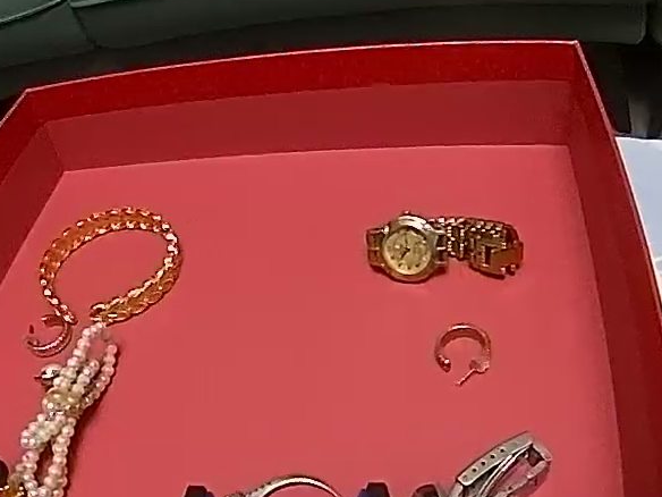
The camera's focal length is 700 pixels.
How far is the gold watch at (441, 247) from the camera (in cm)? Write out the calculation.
Physical size ≈ 5.3 cm
Opposite edges: (366, 247), (523, 247)
Size in pixels = 523 − 366 = 157 px
Distance = focal length × physical size / size in pixels = 700 × 5.3 / 157 = 23.6 cm
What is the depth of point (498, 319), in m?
0.22
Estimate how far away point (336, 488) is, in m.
0.19
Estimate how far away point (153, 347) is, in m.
0.24
